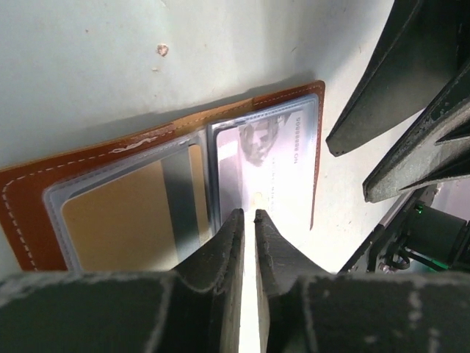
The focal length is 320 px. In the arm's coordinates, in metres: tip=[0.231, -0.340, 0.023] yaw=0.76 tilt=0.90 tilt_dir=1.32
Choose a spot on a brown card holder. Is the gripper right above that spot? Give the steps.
Brown card holder: pixel (17, 184)
Going straight down, the gripper lands at: (228, 204)
Offset right in the picture ≈ -0.080 m
Offset up in the picture ≈ 0.043 m
Picture right, in the arm's axes = (cos(yaw), sin(yaw)) = (cos(0.76), sin(0.76)) = (0.725, 0.689)
Picture up, in the arm's axes = (-sin(yaw), cos(yaw)) = (-0.689, 0.725)
Move = offset right × picture right + offset up × picture up = -0.080 × (0.725, 0.689) + 0.043 × (-0.689, 0.725) = (-0.088, -0.024) m
Target = tip + move = (0.231, -0.340) + (-0.088, -0.024) = (0.143, -0.364) m
Distance to move = √((-0.088)² + (-0.024)²) = 0.091 m
Lined up (within 0.02 m)? 0.091 ≥ 0.02, so no
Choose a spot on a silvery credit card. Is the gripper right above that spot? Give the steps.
Silvery credit card: pixel (266, 141)
Going straight down, the gripper lands at: (228, 204)
Offset right in the picture ≈ 0.015 m
Offset up in the picture ≈ 0.032 m
Picture right, in the arm's axes = (cos(yaw), sin(yaw)) = (cos(0.76), sin(0.76)) = (0.725, 0.689)
Picture up, in the arm's axes = (-sin(yaw), cos(yaw)) = (-0.689, 0.725)
Move = offset right × picture right + offset up × picture up = 0.015 × (0.725, 0.689) + 0.032 × (-0.689, 0.725) = (-0.011, 0.034) m
Target = tip + move = (0.231, -0.340) + (-0.011, 0.034) = (0.220, -0.306) m
Distance to move = √((-0.011)² + 0.034²) = 0.036 m
Lined up (within 0.02 m)? 0.036 ≥ 0.02, so no
